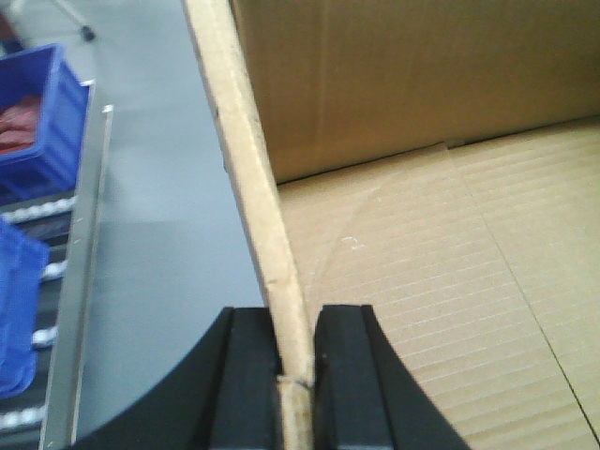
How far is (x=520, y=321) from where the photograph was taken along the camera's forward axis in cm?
29.1

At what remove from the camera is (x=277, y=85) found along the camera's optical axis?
0.257 metres

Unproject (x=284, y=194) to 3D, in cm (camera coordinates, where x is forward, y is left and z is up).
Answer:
(34.0, 0.3, 0.7)

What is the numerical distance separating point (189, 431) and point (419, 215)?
0.942 feet

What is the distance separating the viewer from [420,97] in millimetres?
297

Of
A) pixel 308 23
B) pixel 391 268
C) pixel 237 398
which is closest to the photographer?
pixel 237 398

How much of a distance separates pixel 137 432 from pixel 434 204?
0.299 meters

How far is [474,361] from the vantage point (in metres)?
0.281

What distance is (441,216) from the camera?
1.081 ft

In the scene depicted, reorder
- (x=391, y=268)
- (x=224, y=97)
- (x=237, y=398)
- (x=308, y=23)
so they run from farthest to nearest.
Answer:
(x=391, y=268)
(x=308, y=23)
(x=224, y=97)
(x=237, y=398)

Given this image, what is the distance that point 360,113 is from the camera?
0.967 feet

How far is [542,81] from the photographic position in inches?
11.98

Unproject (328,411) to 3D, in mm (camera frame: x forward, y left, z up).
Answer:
(77, -7, -34)

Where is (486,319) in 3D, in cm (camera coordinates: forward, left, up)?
(29.3, -12.4, -7.3)

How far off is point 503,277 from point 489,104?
116 millimetres

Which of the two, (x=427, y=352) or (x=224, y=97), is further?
(x=427, y=352)

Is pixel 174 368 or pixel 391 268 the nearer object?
pixel 174 368

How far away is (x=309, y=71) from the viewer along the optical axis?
25.4cm

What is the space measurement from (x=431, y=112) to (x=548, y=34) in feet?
0.256

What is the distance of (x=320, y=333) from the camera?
9.6cm

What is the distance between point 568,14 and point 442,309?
7.39 inches

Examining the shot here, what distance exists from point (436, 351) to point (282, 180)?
0.151 metres
